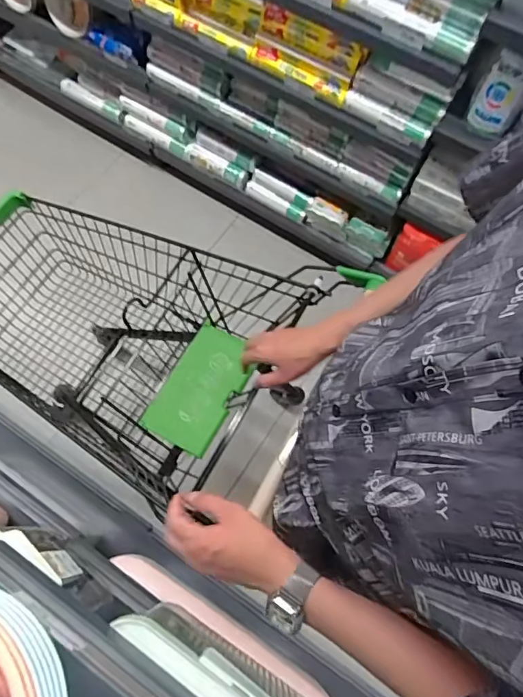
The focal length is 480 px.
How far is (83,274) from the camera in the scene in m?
1.265

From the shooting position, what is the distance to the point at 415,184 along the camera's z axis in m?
1.343

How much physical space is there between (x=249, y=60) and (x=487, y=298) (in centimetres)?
127.1

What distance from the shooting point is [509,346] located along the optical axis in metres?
0.272

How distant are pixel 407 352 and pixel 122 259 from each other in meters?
0.906

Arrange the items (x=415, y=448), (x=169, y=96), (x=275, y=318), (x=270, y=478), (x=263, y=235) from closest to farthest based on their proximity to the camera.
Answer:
(x=415, y=448)
(x=270, y=478)
(x=275, y=318)
(x=169, y=96)
(x=263, y=235)

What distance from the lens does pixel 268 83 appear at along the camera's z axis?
54.21 inches

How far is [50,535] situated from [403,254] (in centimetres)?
123.3

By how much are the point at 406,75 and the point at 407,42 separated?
0.379 feet

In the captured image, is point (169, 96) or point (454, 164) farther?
point (169, 96)

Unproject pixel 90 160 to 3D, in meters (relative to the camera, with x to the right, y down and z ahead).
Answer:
(-0.737, -0.810, 2.063)

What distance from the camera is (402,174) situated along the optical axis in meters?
1.372

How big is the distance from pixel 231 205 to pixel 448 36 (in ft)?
3.129

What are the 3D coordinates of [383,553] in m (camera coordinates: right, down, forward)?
(0.098, 0.166, 0.382)

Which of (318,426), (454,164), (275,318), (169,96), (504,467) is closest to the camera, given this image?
(504,467)

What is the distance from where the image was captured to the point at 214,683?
55.3 centimetres

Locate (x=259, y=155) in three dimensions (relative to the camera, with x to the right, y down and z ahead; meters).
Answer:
(-0.006, -0.650, 1.621)

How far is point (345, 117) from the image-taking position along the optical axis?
127.5cm

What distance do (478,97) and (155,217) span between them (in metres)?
1.154

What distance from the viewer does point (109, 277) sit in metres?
1.242

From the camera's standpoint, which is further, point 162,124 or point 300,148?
point 162,124

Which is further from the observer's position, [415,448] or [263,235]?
[263,235]

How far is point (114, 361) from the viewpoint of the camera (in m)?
1.246
